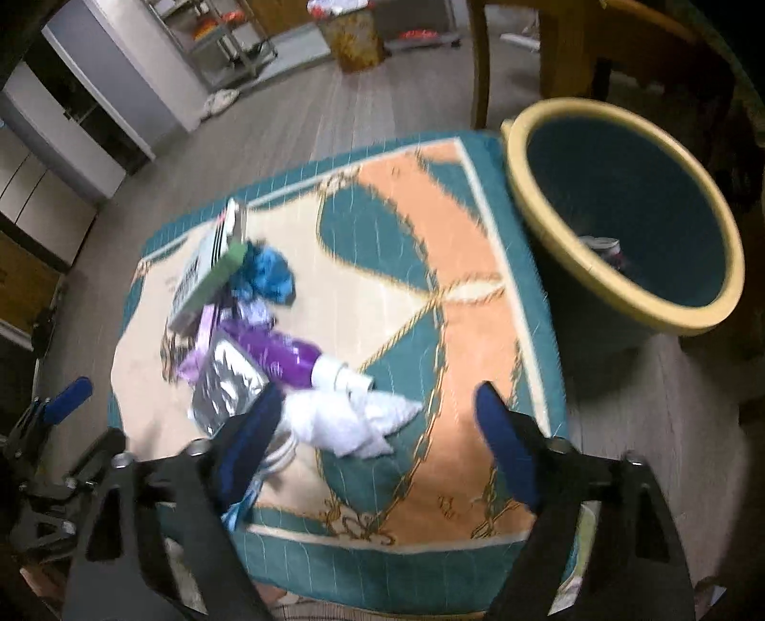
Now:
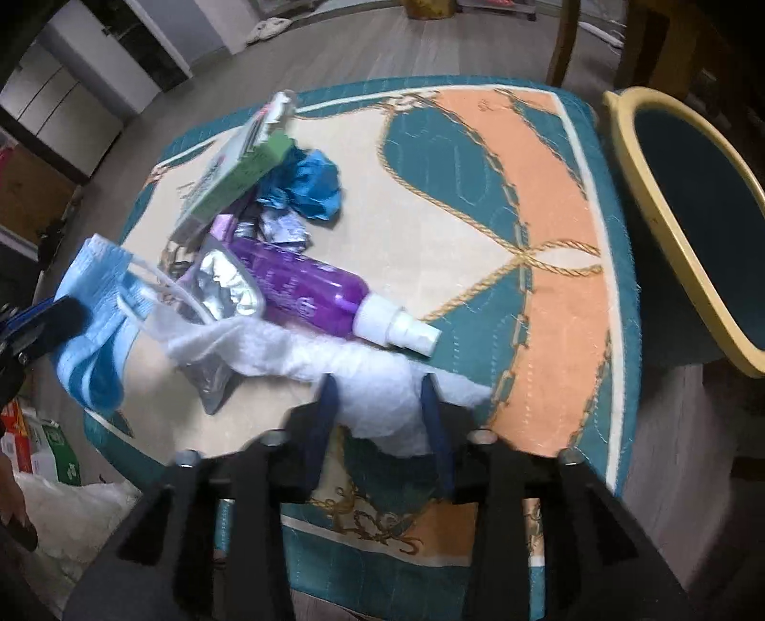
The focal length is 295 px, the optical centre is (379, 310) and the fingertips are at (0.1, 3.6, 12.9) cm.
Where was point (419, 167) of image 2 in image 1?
[349, 242]
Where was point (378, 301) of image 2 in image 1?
[327, 359]
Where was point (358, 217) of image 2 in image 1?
[307, 293]
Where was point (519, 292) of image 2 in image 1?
[435, 327]
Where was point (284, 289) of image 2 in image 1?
[260, 357]
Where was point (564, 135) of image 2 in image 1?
[465, 180]
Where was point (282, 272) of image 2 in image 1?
[258, 344]
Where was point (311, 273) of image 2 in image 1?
[278, 343]
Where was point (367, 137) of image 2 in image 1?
[307, 223]
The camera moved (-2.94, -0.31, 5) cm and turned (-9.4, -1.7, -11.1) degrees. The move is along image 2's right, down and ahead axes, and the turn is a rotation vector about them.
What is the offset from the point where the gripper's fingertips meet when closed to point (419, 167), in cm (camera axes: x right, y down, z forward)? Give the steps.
Match in image 1: (349, 242)
Lens distortion: too large to triangulate
Estimated depth ≈ 17.4 cm
Right of the camera ≈ 2.6 cm
Down from the camera ≈ -9.2 cm
Offset = (right, down, depth) - fingertips = (2.6, -9.2, 17.4) - (0.1, 3.6, 12.9) = (2.5, -12.8, 4.5) cm
Between the fingers? no
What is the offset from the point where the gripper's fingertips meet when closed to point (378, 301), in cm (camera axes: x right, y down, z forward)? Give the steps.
Match in image 1: (327, 359)
Lens distortion: small
Corrected for the turn = (327, 359) rotated by (9.4, 1.7, 11.1) degrees = (333, 300)
Disparity in x = 333 - 378 = -45 px
Pixels from centre = 333 - 379 = -46 px
Depth = (focal length * move right - pixels from centre * move ahead) / disparity = (295 * (-2.94) - (-46) * 5) / (-45) = (-867.3 - (-230)) / (-45) = -637.3 / (-45) = 14.2 cm
Right of the camera = (x - centre x) * depth / focal length = (378 - 379) * 14.2 / 295 = 0.0 cm
Down from the camera = (y - centre y) * depth / focal length = (301 - 310) * 14.2 / 295 = -0.4 cm
Offset = (right, down, depth) - fingertips = (0.0, -0.4, 14.2) - (0.1, 3.6, 12.9) = (-0.1, -4.0, 1.3) cm
Between the fingers? no
